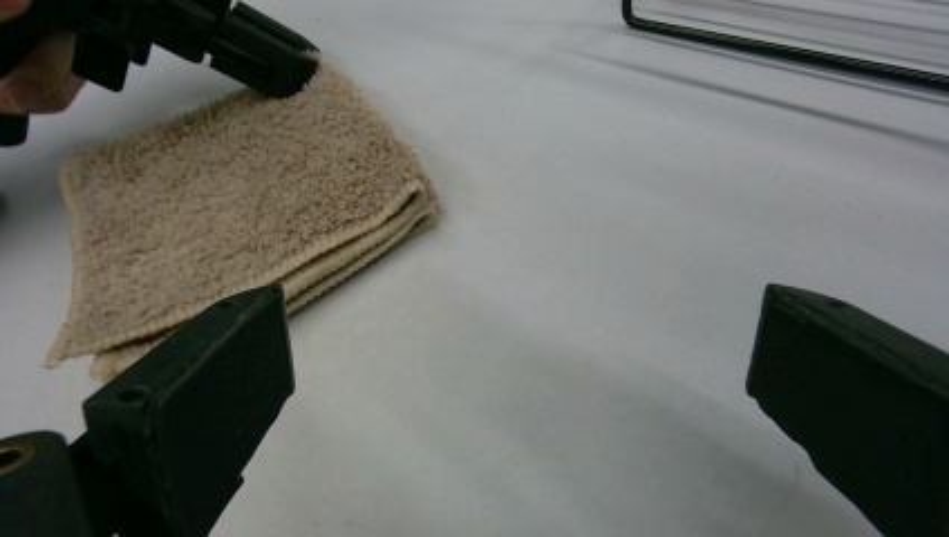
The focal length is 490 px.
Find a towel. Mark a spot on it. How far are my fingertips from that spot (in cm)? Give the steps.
Where the fingertips would meet: at (512, 296), depth ≈ 11.2 cm
Towel: at (224, 191), depth ≈ 18.7 cm
Ahead = object depth − fingertip depth = 18.7 − 11.2 = 7.5 cm
Right of the fingertips ≈ -10.5 cm
Down from the fingertips ≈ -3.6 cm
Straight-line distance = √(ahead² + right² + down²) = √(7.5² + (-10.5)² + (-3.6)²) = 13.4 cm
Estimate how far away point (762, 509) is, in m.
0.11
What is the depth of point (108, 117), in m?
0.27
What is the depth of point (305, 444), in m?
0.14
